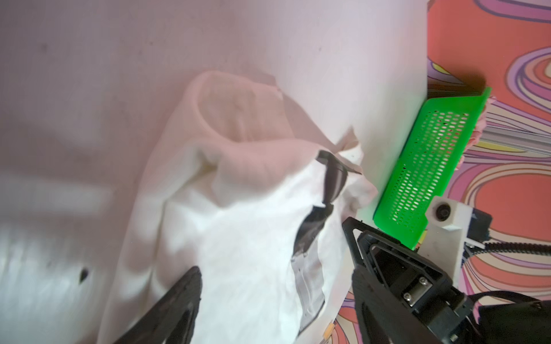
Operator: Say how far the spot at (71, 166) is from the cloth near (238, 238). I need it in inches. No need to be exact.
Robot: ~3 in
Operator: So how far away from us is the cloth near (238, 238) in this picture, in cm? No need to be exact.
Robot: Its depth is about 12 cm.
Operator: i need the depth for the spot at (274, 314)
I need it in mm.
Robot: Close to 174 mm.
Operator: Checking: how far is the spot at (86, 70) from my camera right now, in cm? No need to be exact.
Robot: Maybe 6 cm.
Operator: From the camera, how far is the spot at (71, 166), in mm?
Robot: It's 68 mm away.
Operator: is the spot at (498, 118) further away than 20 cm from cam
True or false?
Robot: true
